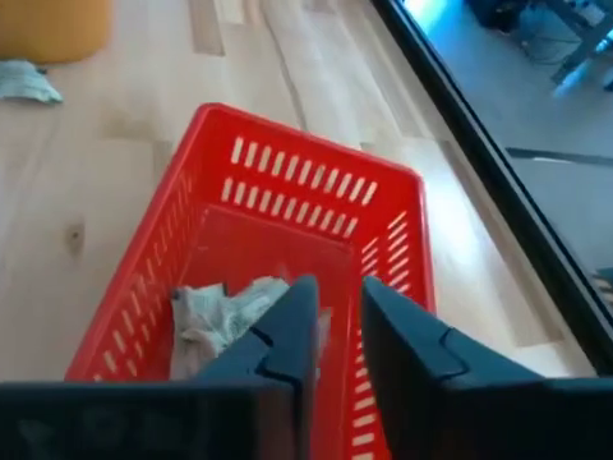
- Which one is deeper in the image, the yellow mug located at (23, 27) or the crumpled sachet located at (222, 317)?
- The yellow mug, by depth.
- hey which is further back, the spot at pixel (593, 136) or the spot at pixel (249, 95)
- I think the spot at pixel (593, 136).
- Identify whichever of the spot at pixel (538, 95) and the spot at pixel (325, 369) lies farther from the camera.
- That would be the spot at pixel (538, 95).
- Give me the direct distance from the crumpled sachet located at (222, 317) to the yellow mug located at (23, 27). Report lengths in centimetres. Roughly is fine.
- Around 21 centimeters.
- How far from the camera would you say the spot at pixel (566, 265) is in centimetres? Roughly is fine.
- 27 centimeters.
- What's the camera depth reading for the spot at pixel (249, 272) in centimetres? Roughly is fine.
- About 21 centimeters from the camera.
